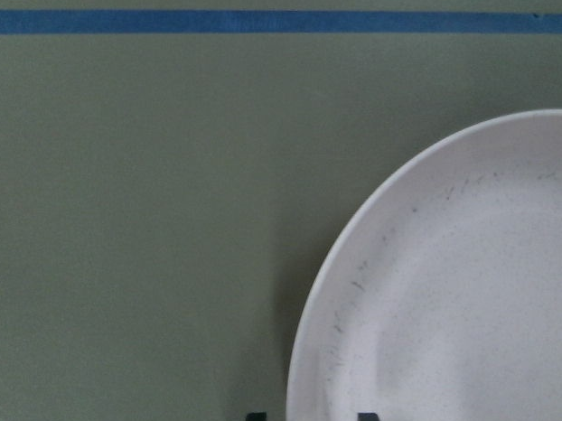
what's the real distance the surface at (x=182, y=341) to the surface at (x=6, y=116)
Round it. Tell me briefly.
Somewhere around 11 cm.
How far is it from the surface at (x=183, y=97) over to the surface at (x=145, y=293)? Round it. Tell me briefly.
The distance is about 8 cm.
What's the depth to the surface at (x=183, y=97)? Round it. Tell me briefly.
About 18 cm from the camera.
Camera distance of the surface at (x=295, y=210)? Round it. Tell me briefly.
It's roughly 18 cm from the lens.
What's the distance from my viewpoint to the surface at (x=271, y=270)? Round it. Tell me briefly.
It's 18 cm away.
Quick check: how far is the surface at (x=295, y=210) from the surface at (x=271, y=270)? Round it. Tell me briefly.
Around 3 cm, point to point.
